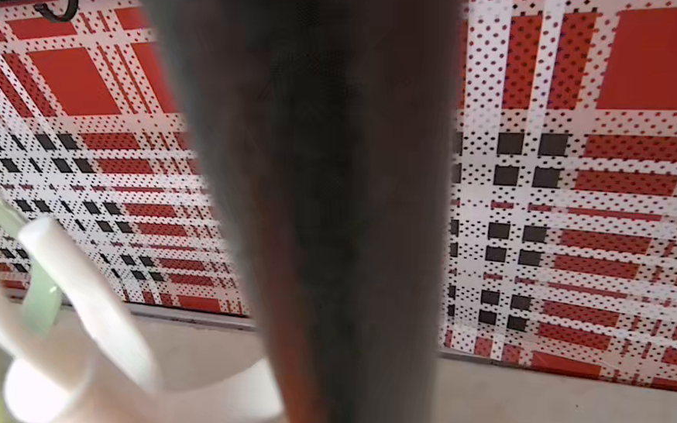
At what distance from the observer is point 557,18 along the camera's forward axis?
0.36 m

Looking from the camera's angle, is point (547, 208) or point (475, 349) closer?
point (547, 208)

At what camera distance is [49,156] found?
0.57 m

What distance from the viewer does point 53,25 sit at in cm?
43.9

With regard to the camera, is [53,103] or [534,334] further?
[534,334]

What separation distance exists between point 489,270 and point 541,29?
0.824 ft

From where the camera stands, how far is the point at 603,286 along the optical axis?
527mm

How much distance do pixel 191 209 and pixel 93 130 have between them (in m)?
0.13

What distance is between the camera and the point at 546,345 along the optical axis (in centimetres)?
60.2

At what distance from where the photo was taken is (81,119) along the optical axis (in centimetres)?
51.6

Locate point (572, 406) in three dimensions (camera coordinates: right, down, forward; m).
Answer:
(0.240, 0.192, 0.562)

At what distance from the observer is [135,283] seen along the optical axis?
0.74m

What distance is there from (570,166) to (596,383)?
259 mm

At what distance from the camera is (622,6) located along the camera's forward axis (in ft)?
1.16

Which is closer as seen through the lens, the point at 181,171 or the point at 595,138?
the point at 595,138

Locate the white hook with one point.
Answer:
(90, 417)

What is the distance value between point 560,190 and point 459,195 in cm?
8.0

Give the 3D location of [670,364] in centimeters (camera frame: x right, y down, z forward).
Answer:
(33.2, 14.8, 56.2)
